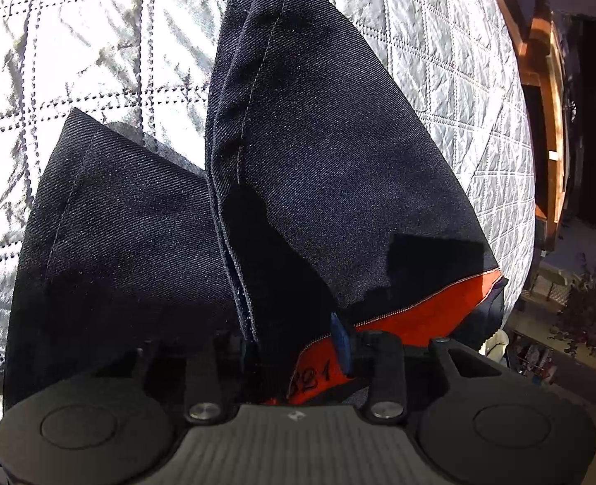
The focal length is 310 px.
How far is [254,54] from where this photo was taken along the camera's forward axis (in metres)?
0.11

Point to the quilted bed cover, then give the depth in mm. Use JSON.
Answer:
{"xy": [90, 70], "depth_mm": 76}

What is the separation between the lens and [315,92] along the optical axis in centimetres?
12.8

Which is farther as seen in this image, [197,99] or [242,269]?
[242,269]

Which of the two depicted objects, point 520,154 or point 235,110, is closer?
point 235,110

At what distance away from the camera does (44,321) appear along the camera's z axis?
0.283 ft

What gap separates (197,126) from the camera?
108 millimetres

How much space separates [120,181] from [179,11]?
7.0 centimetres

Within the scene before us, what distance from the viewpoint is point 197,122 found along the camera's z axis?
0.11 meters

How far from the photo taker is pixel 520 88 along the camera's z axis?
321 millimetres

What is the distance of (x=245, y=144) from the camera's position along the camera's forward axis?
11.9 cm

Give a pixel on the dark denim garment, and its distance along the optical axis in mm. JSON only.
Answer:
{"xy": [338, 182], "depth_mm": 154}

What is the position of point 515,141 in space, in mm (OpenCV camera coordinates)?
(305, -143, 336)

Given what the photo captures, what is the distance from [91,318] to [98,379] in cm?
5.0

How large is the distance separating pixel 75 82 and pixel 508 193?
1.553 feet

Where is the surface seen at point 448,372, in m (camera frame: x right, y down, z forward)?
(0.040, 0.034, 0.070)

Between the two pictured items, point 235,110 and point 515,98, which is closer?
point 235,110

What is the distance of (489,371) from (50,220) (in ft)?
0.49

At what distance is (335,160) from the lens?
14.9 cm
